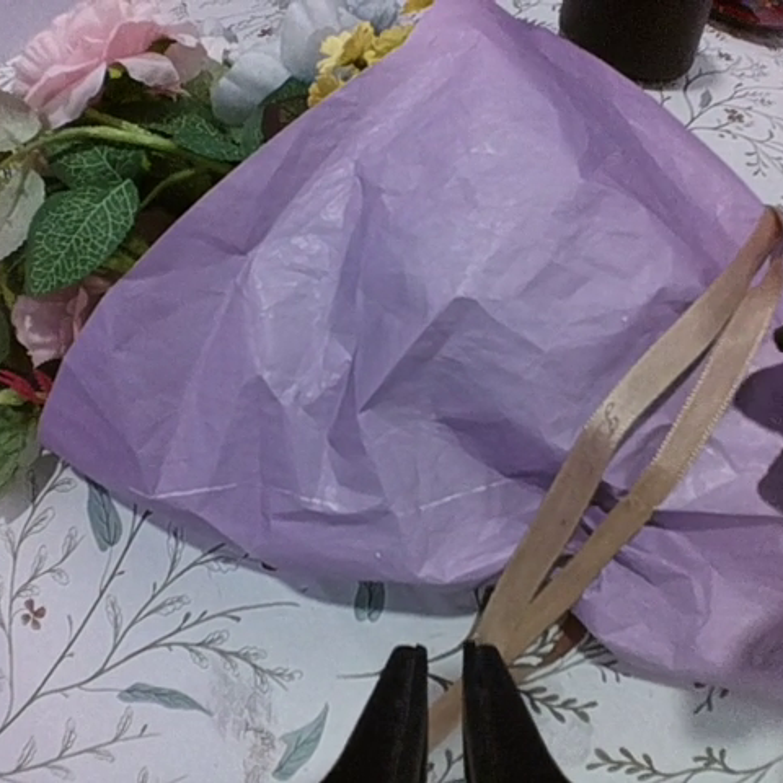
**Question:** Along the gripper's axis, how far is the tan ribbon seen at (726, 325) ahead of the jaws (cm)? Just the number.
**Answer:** 6.5

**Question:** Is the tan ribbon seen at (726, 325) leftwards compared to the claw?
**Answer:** no

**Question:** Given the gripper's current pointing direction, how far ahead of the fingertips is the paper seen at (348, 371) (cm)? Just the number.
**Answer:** 5.6

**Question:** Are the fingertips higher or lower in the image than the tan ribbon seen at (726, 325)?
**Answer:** lower

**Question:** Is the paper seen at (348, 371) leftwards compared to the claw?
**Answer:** yes

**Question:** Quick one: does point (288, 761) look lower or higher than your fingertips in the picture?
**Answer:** lower

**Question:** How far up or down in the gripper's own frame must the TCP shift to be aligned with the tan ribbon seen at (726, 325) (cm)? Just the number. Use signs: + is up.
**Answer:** 4.4

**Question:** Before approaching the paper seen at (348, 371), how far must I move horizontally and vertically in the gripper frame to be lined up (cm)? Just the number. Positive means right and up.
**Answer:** -2.3, 3.4

